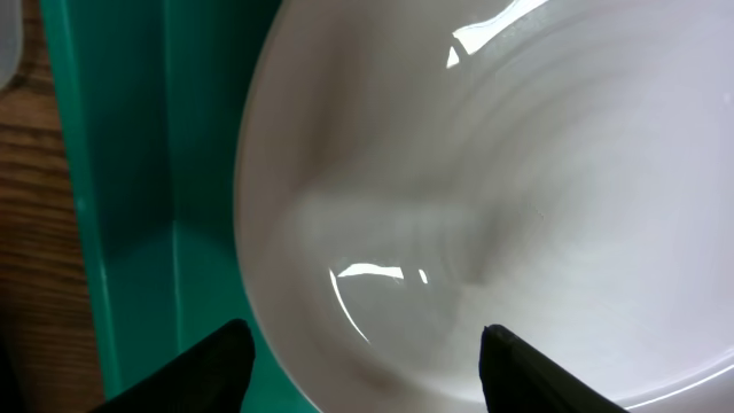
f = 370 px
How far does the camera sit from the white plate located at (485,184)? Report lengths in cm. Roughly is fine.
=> 10
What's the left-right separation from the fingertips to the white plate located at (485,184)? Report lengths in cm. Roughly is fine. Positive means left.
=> -3
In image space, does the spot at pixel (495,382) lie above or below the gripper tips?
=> below
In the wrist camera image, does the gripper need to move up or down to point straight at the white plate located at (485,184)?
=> up
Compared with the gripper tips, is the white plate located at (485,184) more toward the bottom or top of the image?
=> top
